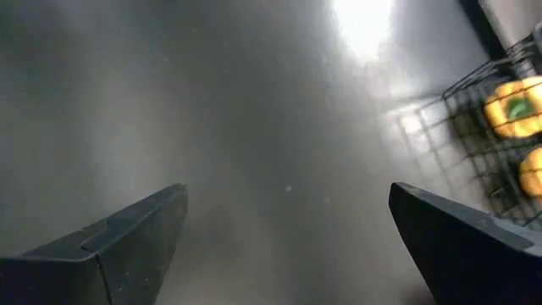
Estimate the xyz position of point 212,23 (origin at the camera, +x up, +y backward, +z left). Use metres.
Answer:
(0.137, -0.290, 0.059)

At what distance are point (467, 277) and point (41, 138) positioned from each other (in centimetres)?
28.0

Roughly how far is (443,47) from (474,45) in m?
0.075

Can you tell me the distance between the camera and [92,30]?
0.814 feet

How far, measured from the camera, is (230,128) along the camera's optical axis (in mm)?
270

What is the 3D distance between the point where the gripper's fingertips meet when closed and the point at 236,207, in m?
0.156

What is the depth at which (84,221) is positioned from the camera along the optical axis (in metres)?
0.215

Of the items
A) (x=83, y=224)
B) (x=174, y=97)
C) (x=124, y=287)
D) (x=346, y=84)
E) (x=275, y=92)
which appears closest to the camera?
(x=124, y=287)

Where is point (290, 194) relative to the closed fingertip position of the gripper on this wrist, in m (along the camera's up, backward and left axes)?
(-0.023, -0.167, -0.010)

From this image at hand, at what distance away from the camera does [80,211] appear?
21.5 centimetres

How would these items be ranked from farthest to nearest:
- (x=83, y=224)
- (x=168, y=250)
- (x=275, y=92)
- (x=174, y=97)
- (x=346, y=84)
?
(x=346, y=84)
(x=275, y=92)
(x=174, y=97)
(x=83, y=224)
(x=168, y=250)

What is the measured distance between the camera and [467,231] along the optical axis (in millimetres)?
72

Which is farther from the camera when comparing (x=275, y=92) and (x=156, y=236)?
(x=275, y=92)

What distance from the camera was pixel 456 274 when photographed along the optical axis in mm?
76

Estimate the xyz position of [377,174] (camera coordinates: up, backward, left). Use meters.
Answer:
(-0.025, -0.316, -0.125)

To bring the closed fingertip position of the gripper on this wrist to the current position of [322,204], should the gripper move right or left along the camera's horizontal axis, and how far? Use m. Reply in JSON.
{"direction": "right", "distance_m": 0.045}

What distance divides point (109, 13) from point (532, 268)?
326 millimetres

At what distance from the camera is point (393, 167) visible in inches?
12.87

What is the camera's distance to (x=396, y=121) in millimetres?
344

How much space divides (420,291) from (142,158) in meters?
0.321

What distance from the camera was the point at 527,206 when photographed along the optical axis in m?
0.388

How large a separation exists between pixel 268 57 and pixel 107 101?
0.543 ft

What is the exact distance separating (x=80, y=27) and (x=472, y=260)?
12.44 inches

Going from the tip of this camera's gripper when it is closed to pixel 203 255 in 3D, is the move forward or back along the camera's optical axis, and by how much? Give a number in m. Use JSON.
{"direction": "forward", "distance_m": 0.129}

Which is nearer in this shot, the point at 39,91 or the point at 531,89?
the point at 39,91

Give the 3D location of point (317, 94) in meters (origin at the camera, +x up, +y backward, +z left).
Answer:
(0.067, -0.312, -0.055)

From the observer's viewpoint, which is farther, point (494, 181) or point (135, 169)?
point (494, 181)
